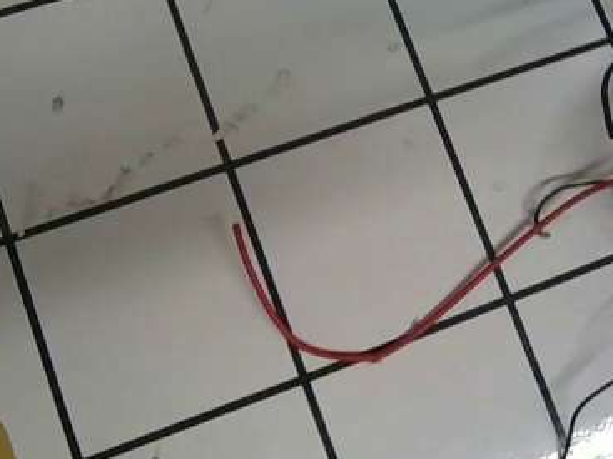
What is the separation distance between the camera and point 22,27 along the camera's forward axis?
0.299 m

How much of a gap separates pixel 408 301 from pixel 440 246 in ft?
0.096

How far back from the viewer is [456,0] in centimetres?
31.6

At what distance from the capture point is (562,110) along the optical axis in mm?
313

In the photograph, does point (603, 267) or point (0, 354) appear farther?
point (603, 267)

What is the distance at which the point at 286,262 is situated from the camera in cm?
29.5

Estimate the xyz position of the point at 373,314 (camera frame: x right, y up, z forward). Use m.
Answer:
(0.030, -0.038, 0.295)

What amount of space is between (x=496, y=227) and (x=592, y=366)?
0.077 m

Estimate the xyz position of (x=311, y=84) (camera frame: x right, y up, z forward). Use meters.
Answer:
(0.003, 0.068, 0.306)

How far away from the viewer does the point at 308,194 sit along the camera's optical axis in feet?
0.984

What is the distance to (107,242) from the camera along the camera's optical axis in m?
0.291

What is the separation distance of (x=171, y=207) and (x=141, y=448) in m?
0.103

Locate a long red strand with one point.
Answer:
[368,354]

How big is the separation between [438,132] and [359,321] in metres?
0.095

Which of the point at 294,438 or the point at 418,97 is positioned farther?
the point at 418,97

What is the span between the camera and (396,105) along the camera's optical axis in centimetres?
30.8

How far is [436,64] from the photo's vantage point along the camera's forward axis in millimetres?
312

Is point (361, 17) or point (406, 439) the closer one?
point (406, 439)
